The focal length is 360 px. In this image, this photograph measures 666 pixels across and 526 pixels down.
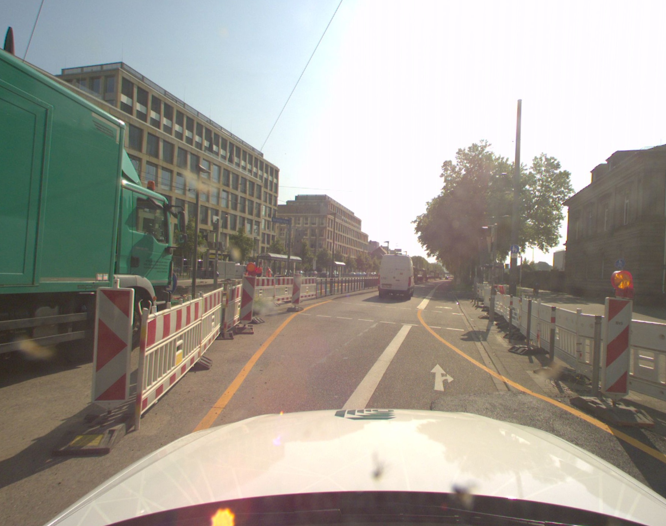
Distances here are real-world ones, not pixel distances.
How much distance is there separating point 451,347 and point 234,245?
5363 centimetres

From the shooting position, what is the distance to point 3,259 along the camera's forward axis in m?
4.18

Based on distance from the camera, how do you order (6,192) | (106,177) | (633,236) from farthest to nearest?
(633,236)
(106,177)
(6,192)

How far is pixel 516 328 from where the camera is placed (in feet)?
31.4

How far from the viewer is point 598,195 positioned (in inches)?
1151

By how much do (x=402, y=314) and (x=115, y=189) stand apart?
9964 millimetres

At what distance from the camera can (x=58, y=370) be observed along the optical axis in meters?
5.08

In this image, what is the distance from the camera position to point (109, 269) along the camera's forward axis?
5.56 m

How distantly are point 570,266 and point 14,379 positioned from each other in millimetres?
41982

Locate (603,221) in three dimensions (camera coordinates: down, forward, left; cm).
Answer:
(-339, 2825, -2242)

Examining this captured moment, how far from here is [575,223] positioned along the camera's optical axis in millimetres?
34931

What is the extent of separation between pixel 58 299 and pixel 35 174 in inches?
72.8

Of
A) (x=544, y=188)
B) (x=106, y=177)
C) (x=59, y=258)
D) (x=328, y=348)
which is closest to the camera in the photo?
(x=59, y=258)

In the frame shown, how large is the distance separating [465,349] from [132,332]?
611 cm

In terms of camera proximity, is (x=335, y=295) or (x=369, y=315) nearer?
(x=369, y=315)

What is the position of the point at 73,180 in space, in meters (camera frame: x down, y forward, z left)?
(-1.04, 4.94, 3.30)

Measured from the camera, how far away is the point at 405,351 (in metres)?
7.03

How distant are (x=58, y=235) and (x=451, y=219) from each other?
40.0 metres

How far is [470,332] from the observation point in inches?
383

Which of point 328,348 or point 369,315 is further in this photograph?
point 369,315

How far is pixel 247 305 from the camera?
849cm

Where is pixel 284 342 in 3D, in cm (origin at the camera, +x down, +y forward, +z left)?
(163, 746, 96)

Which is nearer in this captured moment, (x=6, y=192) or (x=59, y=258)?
(x=6, y=192)
